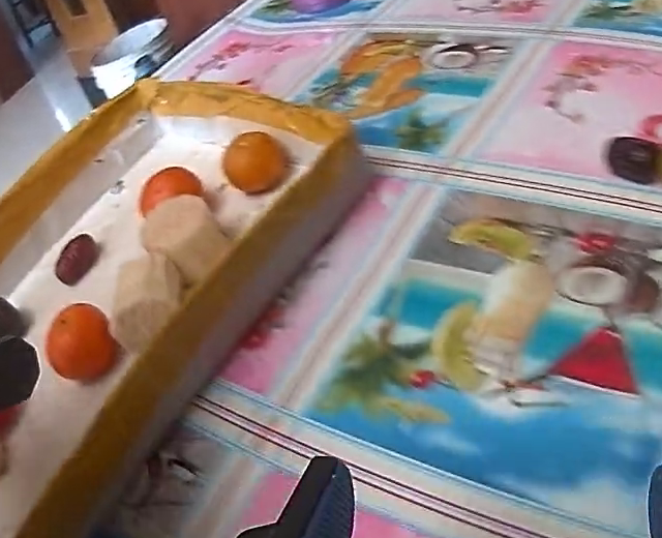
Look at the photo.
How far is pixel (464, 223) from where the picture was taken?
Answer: 10.6 inches.
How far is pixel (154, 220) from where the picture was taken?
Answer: 11.7 inches.
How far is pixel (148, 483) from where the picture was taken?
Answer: 9.1 inches.
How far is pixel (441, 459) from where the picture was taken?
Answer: 7.8 inches.
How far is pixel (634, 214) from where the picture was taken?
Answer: 9.5 inches.
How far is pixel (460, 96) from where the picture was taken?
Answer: 13.5 inches.
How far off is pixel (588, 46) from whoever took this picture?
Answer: 13.6 inches.
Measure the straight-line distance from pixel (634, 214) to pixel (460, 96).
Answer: 5.4 inches.
